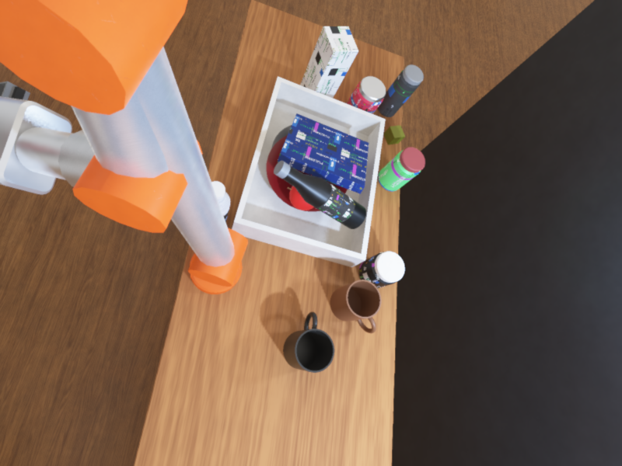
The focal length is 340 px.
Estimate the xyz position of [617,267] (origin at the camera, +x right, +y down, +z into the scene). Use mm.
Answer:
(643, 72, 720)

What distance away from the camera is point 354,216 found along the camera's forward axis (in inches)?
29.56

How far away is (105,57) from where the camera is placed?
0.542 ft

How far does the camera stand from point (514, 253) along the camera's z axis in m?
0.98

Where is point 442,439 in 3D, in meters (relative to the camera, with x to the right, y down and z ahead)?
(0.417, 0.657, 1.092)

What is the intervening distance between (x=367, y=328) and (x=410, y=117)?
164.3cm

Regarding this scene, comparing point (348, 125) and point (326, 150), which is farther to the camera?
point (348, 125)

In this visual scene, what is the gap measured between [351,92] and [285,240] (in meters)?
0.53

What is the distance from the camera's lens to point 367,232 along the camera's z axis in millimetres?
794

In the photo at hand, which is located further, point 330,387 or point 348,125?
point 348,125

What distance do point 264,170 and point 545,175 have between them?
2.480ft

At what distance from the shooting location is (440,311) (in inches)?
48.40

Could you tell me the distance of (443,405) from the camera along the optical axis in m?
1.12

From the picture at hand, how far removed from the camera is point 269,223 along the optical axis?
80.5 centimetres

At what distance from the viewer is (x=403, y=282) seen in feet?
4.93

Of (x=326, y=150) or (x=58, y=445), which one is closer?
(x=326, y=150)

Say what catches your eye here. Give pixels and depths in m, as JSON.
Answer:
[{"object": "jar", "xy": [400, 90], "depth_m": 0.915}, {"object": "mug", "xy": [359, 302], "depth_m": 0.813}]

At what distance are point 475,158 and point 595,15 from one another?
472 millimetres
